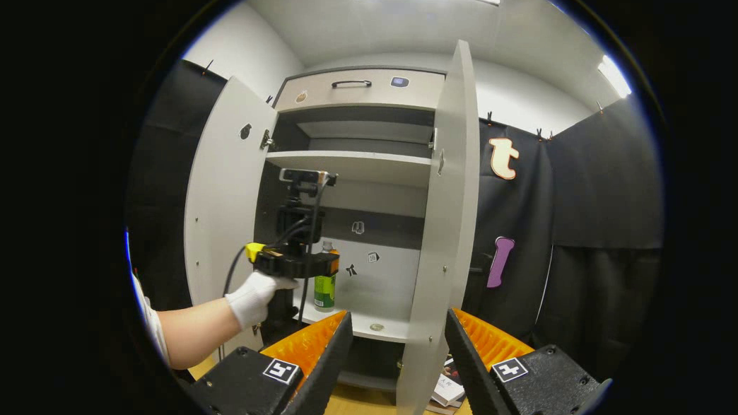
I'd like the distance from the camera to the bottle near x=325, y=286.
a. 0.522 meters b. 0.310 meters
a
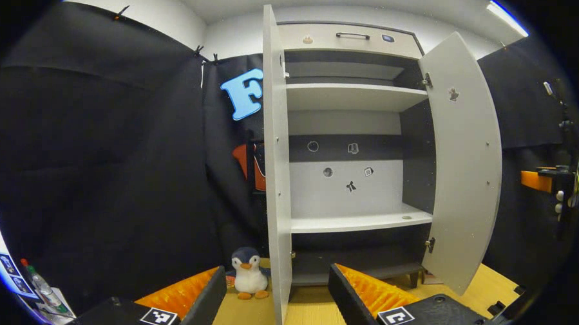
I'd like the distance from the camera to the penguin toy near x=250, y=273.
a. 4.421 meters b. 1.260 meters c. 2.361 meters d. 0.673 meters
d
